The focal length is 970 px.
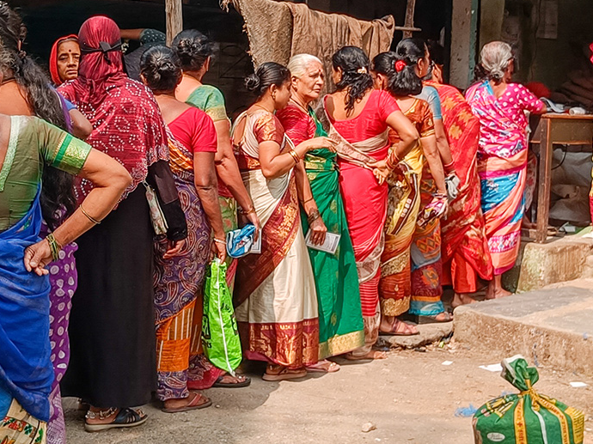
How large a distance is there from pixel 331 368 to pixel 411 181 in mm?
1368

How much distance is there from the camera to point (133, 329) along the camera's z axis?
459 cm

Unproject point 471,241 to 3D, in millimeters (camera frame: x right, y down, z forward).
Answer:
(1255, 140, 6991)

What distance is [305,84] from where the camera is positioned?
5644mm

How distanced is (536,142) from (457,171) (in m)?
0.73

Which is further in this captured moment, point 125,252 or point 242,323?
point 242,323

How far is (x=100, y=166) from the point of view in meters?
3.14

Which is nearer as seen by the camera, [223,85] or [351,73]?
[351,73]

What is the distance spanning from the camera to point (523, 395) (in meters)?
3.59

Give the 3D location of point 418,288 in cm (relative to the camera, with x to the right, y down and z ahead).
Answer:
(86, 47, 687)

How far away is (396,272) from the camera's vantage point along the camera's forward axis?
6530 mm

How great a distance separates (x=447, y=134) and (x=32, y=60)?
387 cm

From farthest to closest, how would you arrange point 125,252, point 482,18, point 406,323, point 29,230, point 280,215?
1. point 482,18
2. point 406,323
3. point 280,215
4. point 125,252
5. point 29,230

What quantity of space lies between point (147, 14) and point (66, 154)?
7.39 metres

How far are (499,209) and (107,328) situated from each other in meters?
3.46

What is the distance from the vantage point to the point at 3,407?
305 centimetres

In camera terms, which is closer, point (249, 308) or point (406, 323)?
point (249, 308)

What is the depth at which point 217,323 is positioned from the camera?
507 centimetres

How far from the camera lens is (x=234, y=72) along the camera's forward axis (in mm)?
10781

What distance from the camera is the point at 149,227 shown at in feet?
15.3

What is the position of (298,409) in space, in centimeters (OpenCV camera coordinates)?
(1, 98, 519)

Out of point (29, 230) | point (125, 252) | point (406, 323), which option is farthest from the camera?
point (406, 323)

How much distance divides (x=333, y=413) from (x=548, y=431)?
1.81 m
